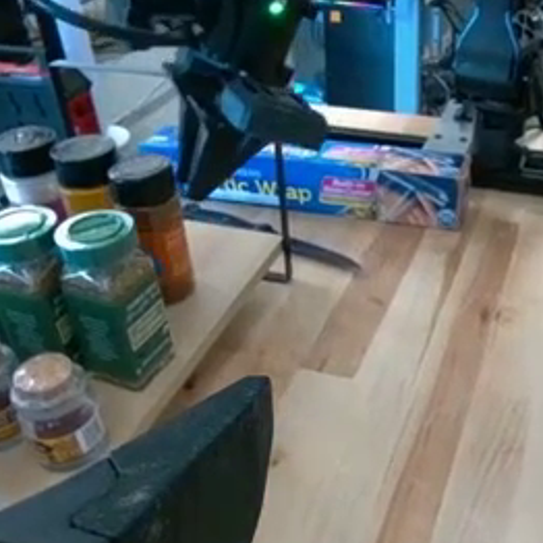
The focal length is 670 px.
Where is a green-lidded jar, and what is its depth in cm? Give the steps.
Pixel: (108, 280)
Edge pixels: (89, 211), (138, 389)
Span in the image = √((138 − 89)² + (389 − 211)²) = 185 px
True span ≈ 11.5 cm
Distance from the camera = focal length × true span / span in the image = 670 × 11.5 / 185 = 41.6 cm
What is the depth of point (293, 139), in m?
0.381
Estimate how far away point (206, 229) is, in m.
0.597
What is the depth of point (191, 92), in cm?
41.7
